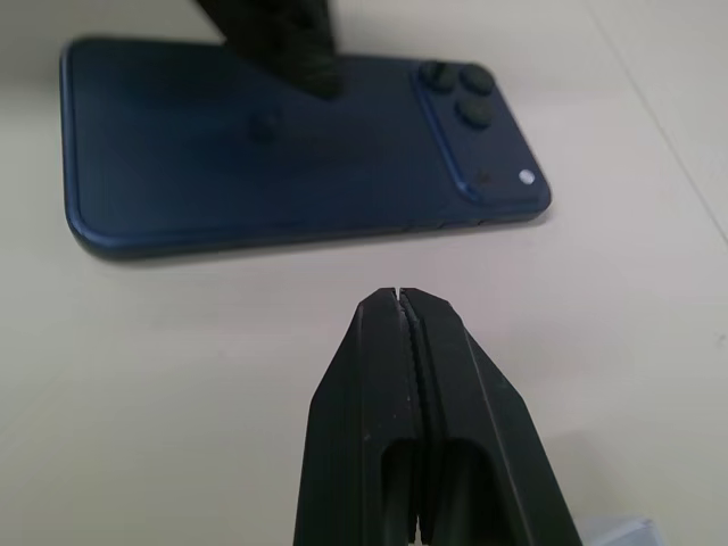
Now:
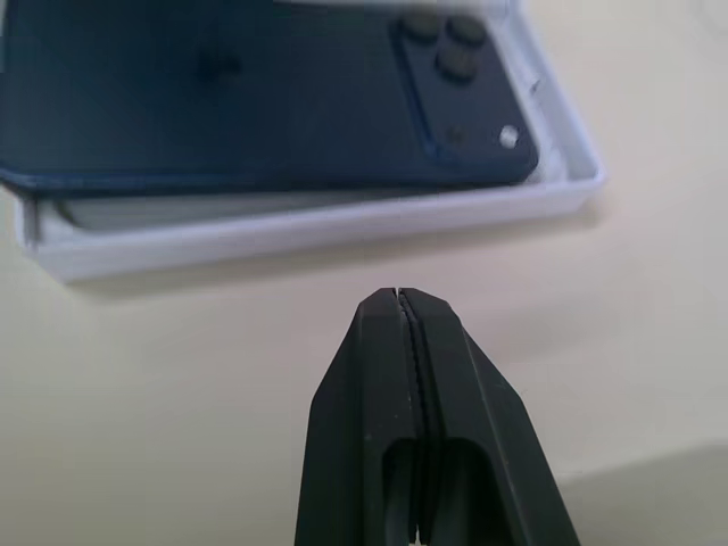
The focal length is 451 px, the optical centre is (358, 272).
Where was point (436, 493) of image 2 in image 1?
on the gripper
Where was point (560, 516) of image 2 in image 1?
on the gripper
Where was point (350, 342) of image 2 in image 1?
on the gripper
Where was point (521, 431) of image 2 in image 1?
on the gripper
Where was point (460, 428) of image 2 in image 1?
on the gripper
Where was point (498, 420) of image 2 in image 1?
on the gripper
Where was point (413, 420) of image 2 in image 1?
on the gripper
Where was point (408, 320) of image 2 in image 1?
on the gripper
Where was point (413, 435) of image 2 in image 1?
on the gripper
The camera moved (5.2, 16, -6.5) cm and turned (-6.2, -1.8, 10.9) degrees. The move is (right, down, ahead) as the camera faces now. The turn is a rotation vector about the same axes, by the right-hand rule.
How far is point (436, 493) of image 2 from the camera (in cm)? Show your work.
Match in image 1: it moves with the camera, so can't triangulate
Depth by eye ≈ 6.2 cm
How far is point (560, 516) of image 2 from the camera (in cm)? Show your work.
Match in image 1: it moves with the camera, so can't triangulate
Depth by eye ≈ 5.3 cm
